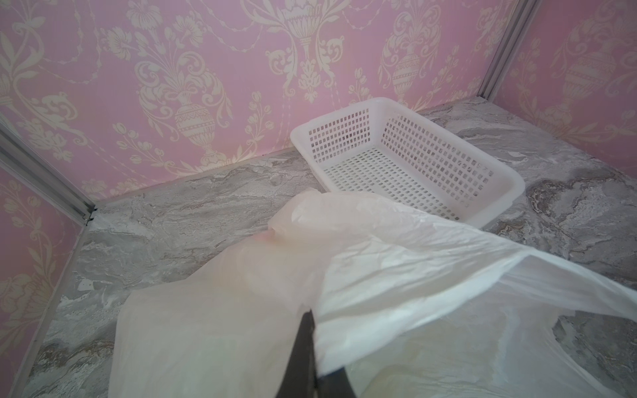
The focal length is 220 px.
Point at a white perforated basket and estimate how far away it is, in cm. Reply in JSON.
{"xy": [517, 186], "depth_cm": 33.6}
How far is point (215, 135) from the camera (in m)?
0.554
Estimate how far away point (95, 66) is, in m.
0.404
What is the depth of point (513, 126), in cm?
60.3
